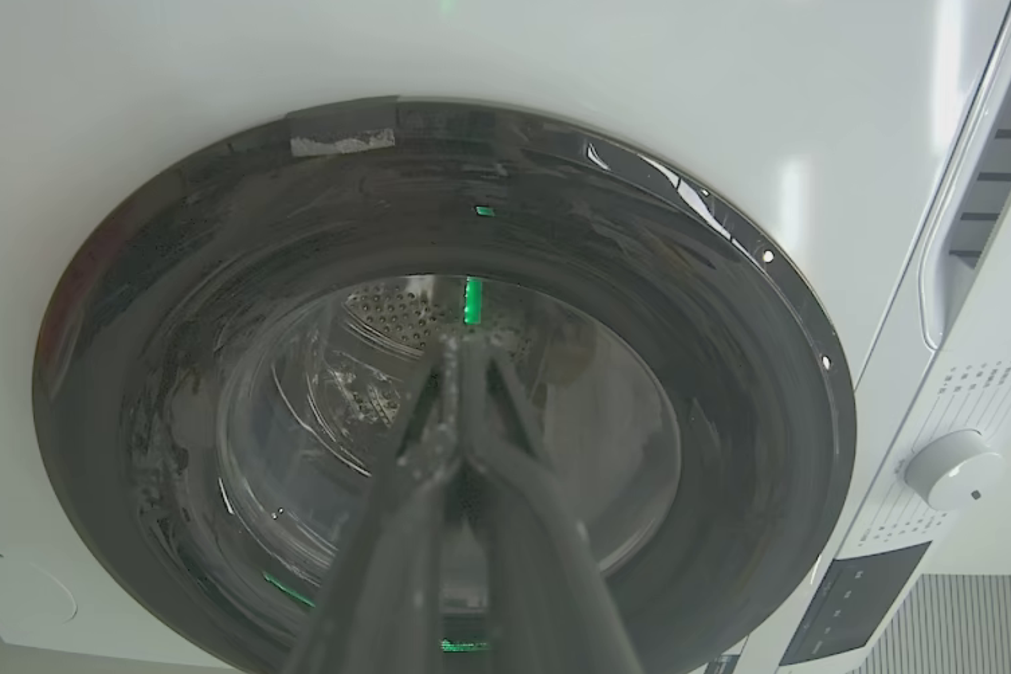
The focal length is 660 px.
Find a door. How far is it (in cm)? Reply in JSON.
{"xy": [159, 310], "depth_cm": 35.2}
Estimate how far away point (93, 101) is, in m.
0.322
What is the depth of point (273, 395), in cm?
44.8
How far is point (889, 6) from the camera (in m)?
0.275
